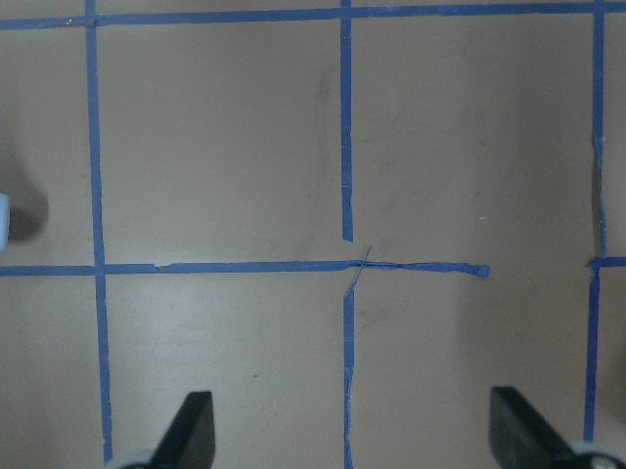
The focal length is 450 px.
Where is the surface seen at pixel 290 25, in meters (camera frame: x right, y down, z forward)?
(-0.022, -0.196, 0.423)

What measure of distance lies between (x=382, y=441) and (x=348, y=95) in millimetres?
340

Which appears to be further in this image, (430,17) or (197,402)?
(430,17)

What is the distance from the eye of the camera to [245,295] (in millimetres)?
443

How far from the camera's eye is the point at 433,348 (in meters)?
0.444

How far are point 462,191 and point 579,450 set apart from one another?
28.5 cm

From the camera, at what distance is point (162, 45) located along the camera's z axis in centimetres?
42.7

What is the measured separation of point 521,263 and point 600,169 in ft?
0.375

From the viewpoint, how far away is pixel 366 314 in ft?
1.452

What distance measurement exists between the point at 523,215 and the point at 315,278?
0.682 ft

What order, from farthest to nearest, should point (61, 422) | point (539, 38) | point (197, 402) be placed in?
point (61, 422) → point (539, 38) → point (197, 402)

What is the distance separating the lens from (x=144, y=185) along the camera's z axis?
437mm

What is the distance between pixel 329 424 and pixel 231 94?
0.336 m

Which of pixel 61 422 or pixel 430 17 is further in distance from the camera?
pixel 61 422

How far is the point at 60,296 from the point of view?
447 mm

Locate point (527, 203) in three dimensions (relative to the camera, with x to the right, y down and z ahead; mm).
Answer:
(203, -31, 432)

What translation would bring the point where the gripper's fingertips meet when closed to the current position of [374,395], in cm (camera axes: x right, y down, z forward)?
(4.7, 9.9, 28.8)

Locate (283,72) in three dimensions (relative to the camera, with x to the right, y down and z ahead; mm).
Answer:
(-29, -154, 427)

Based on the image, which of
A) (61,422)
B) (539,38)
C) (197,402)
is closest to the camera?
(197,402)

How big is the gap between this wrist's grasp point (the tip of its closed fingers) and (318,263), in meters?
0.281

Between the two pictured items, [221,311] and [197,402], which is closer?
[197,402]

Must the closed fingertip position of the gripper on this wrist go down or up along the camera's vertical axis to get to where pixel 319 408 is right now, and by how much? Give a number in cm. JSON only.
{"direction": "down", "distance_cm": 11.4}

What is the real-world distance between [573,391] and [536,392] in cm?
3.6

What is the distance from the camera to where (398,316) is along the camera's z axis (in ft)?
1.450

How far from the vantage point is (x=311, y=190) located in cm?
43.4

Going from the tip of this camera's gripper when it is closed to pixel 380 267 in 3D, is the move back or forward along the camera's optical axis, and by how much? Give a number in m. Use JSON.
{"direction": "forward", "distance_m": 0.278}

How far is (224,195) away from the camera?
436 mm
